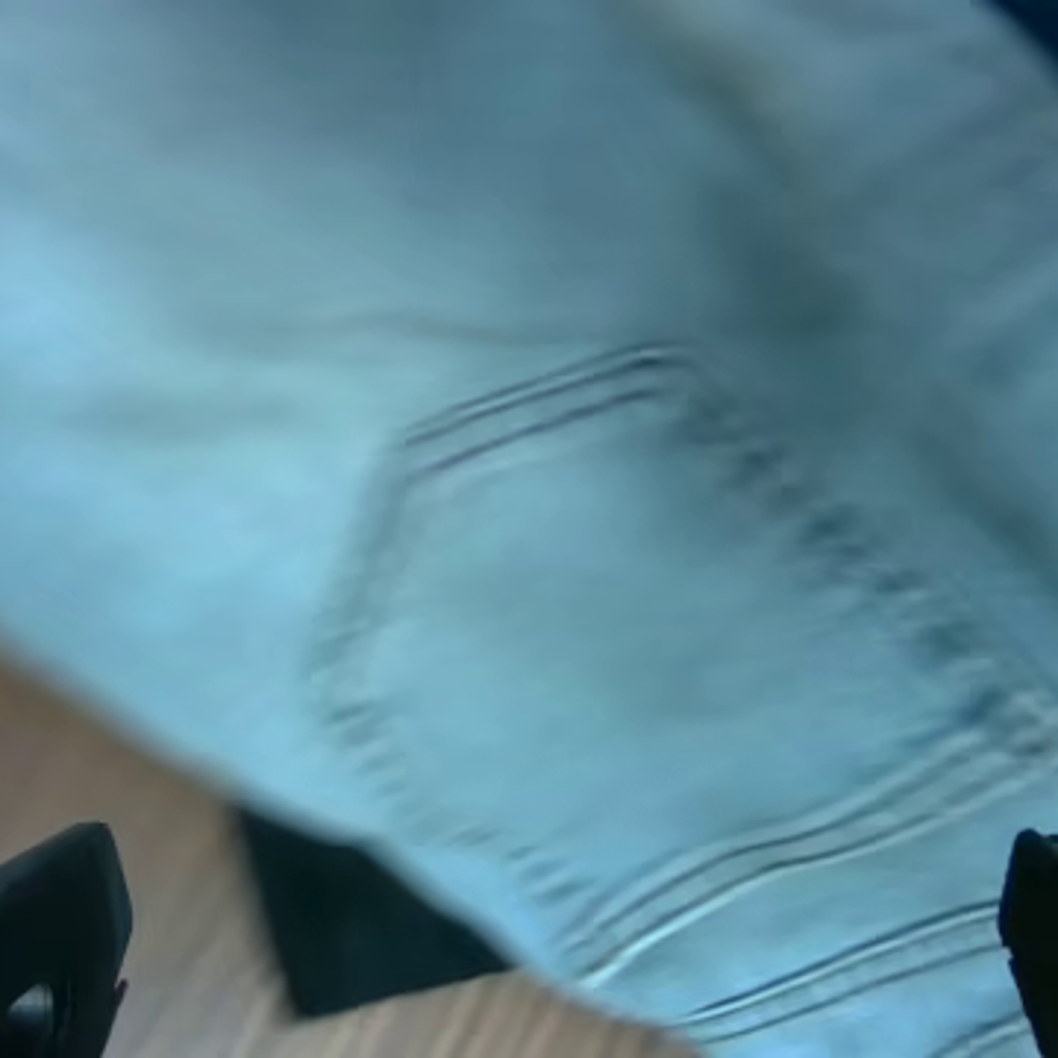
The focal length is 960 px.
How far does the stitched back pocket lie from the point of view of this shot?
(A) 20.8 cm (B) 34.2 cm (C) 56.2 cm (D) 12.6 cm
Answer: A
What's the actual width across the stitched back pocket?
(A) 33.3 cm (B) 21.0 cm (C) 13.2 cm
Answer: C
